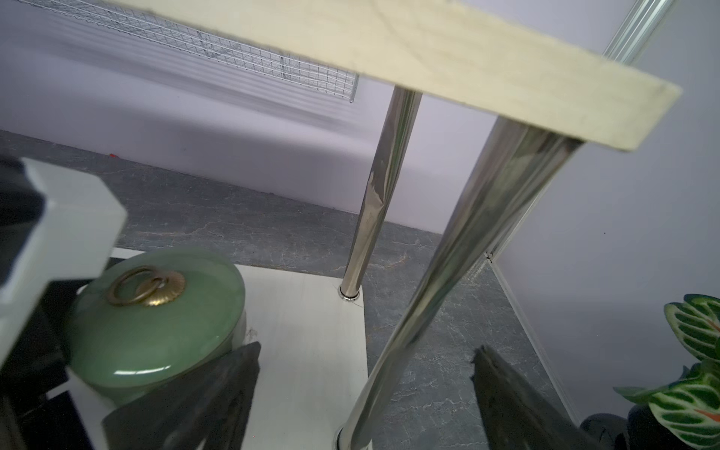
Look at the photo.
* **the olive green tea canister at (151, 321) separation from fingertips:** 10.7 cm
